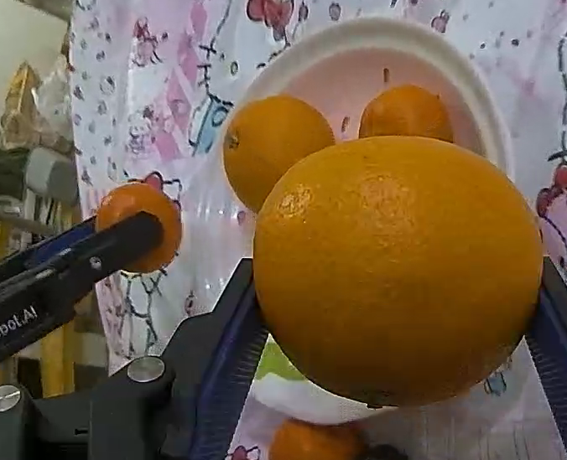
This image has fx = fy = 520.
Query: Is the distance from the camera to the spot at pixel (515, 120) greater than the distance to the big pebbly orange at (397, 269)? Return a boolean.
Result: true
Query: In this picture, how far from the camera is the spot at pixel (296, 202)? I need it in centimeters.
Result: 10.3 centimeters
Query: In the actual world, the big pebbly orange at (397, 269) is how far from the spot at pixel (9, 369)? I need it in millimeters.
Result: 2004 millimeters
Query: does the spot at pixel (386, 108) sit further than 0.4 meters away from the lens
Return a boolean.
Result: false
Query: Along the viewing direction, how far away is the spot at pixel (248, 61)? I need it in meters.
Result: 0.334 meters
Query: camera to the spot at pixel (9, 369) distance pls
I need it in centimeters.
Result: 170.1 centimeters
